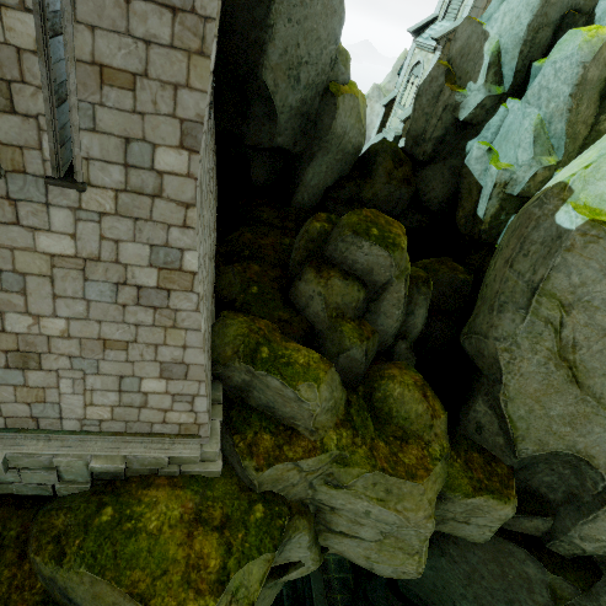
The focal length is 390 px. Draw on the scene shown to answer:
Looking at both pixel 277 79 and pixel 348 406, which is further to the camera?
pixel 277 79

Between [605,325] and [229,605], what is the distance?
30.0 feet

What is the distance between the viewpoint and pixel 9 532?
6.83 m

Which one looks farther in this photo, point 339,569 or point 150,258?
point 339,569

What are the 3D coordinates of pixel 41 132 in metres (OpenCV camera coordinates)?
(-3.17, -2.06, 4.63)

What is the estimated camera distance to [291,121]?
47.1 ft

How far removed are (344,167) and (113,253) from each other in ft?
43.9

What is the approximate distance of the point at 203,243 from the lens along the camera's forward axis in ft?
22.6

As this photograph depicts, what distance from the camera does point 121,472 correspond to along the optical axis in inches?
292

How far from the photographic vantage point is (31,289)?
5605 mm

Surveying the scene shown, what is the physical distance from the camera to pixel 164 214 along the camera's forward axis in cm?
548

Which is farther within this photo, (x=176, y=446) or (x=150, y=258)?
(x=176, y=446)

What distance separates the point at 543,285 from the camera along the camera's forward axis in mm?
9019

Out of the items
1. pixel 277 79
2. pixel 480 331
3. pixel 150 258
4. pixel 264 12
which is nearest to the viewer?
pixel 150 258

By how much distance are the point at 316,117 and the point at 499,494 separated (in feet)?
43.1

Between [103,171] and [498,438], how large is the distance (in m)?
10.6

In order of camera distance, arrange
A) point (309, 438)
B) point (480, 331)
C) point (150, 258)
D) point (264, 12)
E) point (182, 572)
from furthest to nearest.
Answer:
point (264, 12) → point (480, 331) → point (309, 438) → point (182, 572) → point (150, 258)

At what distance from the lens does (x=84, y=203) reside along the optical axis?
204 inches

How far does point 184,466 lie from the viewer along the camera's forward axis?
25.5 ft

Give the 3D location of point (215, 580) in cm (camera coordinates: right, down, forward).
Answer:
(-153, 484, 673)

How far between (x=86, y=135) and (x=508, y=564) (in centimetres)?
1397

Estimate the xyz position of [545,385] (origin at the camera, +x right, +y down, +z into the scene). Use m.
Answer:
(5.50, 1.88, 9.24)

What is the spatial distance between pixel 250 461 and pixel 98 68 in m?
7.07
